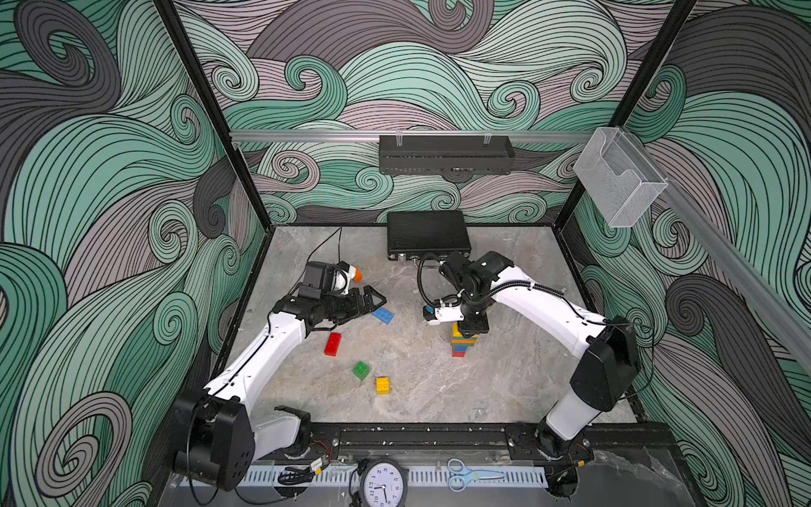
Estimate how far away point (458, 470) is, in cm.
71.5
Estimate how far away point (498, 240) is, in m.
1.19
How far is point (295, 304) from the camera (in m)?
0.59
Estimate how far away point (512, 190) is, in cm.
116.2
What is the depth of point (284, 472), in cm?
73.2
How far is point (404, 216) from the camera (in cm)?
120.9
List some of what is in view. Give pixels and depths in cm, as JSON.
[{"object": "yellow square lego brick", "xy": [382, 384], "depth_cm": 80.7}, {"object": "black hard case", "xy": [409, 235], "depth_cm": 113.4}, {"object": "red long lego brick", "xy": [334, 339], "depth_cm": 90.9}, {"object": "white analog clock", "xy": [384, 482], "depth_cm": 67.9}, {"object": "black base rail", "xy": [477, 434], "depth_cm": 76.9}, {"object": "white perforated cable strip", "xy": [431, 476], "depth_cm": 71.1}]
